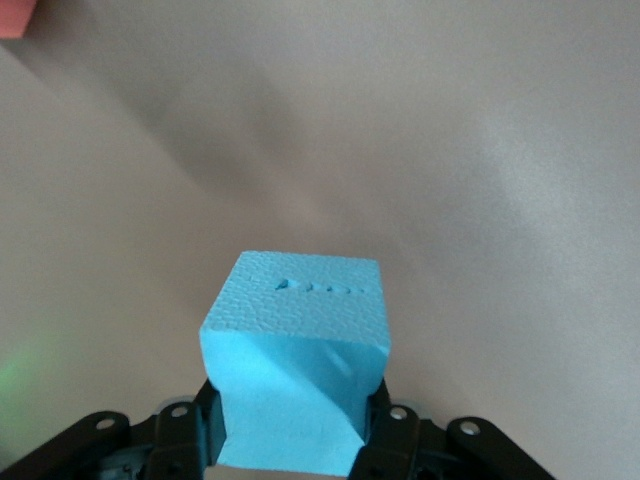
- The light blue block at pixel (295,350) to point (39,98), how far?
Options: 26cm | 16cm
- 26cm
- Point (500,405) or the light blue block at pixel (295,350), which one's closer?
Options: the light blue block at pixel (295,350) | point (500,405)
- the light blue block at pixel (295,350)
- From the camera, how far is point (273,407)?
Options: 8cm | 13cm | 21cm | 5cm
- 13cm
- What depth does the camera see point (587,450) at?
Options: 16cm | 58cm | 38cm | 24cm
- 38cm
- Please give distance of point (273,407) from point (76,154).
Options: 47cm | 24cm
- 24cm
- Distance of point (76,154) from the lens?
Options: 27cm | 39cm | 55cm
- 27cm
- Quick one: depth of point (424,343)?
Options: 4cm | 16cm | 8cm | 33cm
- 33cm
